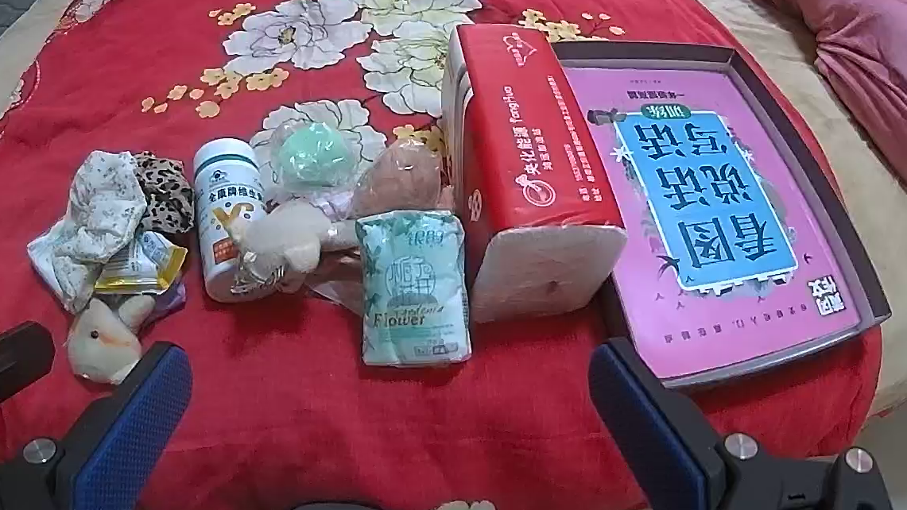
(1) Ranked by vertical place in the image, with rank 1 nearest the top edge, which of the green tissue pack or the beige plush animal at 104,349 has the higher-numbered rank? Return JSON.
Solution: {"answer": "the beige plush animal"}
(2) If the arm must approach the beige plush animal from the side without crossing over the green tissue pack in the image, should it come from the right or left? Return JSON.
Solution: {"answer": "left"}
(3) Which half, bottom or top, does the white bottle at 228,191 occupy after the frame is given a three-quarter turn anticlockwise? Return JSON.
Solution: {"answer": "top"}
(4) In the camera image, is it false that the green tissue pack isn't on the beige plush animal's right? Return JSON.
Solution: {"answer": "yes"}
